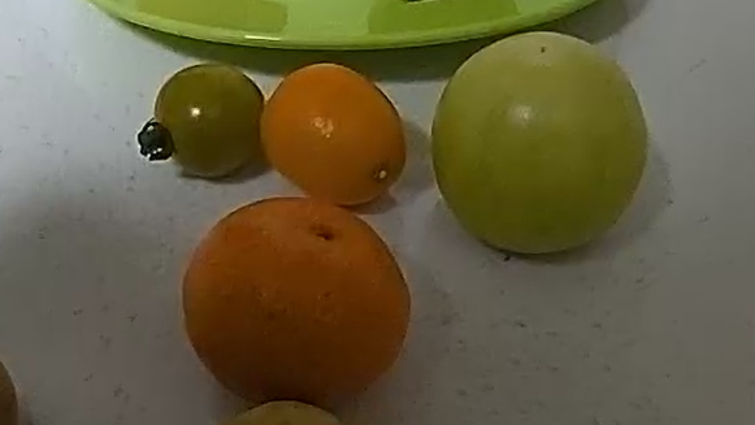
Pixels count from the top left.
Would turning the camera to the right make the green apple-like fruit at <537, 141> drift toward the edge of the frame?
no

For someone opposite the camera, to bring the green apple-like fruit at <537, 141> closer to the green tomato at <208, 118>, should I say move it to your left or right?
right

